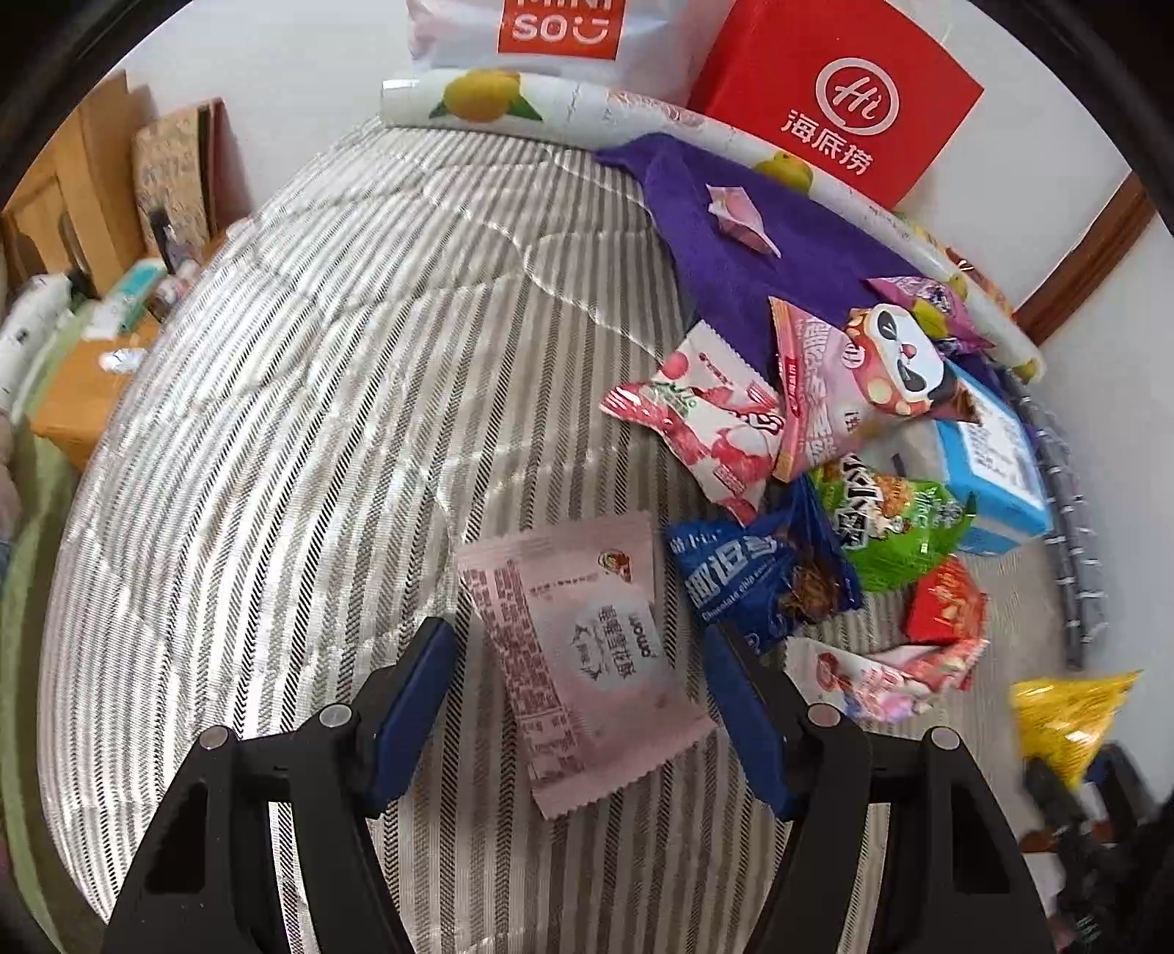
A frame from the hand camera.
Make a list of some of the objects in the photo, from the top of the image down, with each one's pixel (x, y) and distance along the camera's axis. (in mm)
- pink snack packet: [737, 216]; 224 mm
- purple cloth: [824, 265]; 286 mm
- pink panda snack packet: [842, 389]; 134 mm
- pink panda snack packet: [714, 412]; 152 mm
- green snack packet: [894, 530]; 134 mm
- blue cookie packet: [784, 571]; 133 mm
- red snack packet: [946, 607]; 150 mm
- pink snack packet: [940, 668]; 134 mm
- pink white candy packet: [899, 683]; 128 mm
- pink snack packet: [858, 686]; 130 mm
- pink snack packet: [598, 704]; 109 mm

